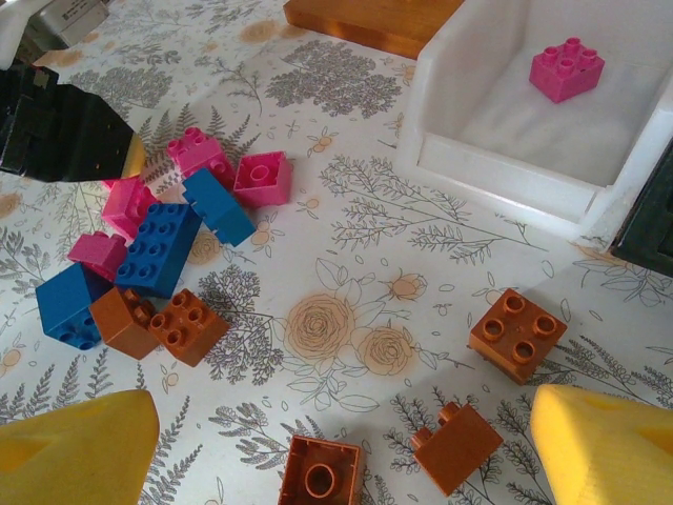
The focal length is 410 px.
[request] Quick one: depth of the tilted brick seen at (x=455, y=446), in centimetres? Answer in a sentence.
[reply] The estimated depth of the tilted brick seen at (x=455, y=446) from the camera is 16.2 centimetres.
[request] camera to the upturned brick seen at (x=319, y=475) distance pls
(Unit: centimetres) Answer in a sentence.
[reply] From where the picture was taken, the upturned brick seen at (x=319, y=475) is about 18.0 centimetres away.
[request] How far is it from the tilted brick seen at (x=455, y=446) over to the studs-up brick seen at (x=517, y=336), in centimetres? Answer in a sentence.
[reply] A string stretched from the tilted brick seen at (x=455, y=446) to the studs-up brick seen at (x=517, y=336) would measure 5.9 centimetres.
